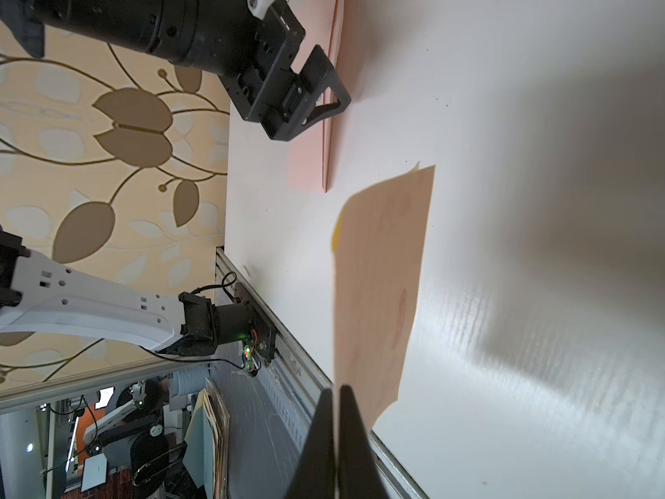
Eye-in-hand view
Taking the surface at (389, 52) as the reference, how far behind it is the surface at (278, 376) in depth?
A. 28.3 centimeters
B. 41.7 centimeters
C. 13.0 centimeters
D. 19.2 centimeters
D.

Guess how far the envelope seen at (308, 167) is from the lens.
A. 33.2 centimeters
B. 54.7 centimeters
A.

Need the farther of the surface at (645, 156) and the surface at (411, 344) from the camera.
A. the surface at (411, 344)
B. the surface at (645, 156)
A.

